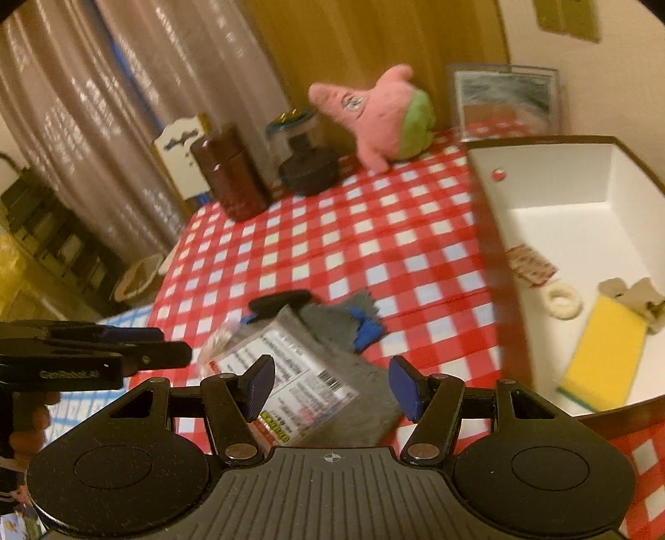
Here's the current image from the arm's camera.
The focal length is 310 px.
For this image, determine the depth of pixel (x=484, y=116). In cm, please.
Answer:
Roughly 46.6 centimeters.
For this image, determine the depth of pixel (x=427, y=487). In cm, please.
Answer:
Roughly 4.6 centimeters.
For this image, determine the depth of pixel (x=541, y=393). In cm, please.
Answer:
Roughly 22.7 centimeters.
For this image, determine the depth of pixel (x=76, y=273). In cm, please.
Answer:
Roughly 158.4 centimeters.
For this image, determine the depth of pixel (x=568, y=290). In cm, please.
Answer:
Roughly 26.7 centimeters.
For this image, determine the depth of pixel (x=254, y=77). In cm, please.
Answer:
Roughly 117.6 centimeters.
